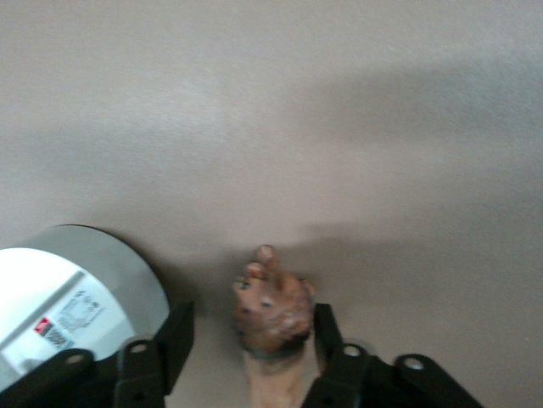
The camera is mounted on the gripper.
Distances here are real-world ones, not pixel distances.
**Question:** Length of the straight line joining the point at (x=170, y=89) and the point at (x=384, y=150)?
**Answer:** About 11.5 centimetres

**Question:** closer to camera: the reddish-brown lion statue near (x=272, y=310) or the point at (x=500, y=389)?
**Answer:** The reddish-brown lion statue near (x=272, y=310)

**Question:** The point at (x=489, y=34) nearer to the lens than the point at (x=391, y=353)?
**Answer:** Yes

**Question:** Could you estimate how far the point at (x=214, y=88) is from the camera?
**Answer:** About 16.8 centimetres

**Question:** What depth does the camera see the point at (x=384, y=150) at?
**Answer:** About 16.4 centimetres

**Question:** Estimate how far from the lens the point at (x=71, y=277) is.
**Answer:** About 17.3 centimetres

